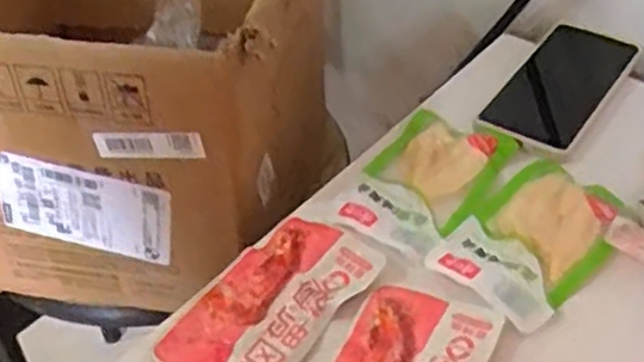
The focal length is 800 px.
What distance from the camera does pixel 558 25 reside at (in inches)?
26.75

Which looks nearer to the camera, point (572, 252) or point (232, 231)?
point (572, 252)

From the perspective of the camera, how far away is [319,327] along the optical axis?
17.93 inches

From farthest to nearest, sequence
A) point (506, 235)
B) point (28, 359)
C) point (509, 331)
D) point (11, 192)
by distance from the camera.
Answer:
point (28, 359)
point (11, 192)
point (506, 235)
point (509, 331)

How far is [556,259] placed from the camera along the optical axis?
1.595 feet

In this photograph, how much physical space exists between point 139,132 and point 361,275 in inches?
6.54

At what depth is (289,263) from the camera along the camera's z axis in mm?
484

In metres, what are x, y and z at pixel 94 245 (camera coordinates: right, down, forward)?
(-0.166, 0.047, 0.580)

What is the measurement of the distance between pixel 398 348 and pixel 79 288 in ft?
0.967

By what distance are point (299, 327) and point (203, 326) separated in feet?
0.181

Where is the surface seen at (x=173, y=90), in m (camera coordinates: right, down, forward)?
(-0.089, -0.055, 0.478)

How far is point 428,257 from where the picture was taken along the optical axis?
493mm

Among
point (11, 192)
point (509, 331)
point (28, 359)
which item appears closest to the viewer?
point (509, 331)

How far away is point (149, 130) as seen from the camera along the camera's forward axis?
501 mm

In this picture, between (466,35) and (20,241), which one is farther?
(466,35)

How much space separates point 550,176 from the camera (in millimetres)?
533

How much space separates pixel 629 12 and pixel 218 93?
0.348m

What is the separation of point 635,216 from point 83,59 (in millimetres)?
356

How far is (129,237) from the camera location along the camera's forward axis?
567 mm

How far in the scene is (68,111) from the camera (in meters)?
0.510

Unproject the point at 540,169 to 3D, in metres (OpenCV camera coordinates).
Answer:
(0.150, -0.008, 0.548)

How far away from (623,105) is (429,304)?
24.6 centimetres

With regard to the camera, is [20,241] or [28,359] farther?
[28,359]
